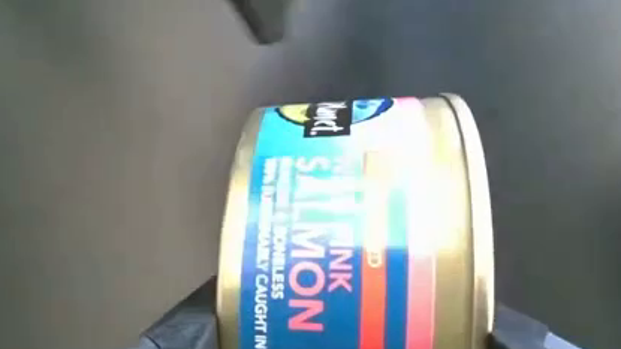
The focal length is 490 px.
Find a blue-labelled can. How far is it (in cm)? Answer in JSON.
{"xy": [353, 298], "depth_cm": 7.9}
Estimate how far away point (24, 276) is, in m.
0.258
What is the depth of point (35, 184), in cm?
27.2
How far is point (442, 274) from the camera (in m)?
0.078
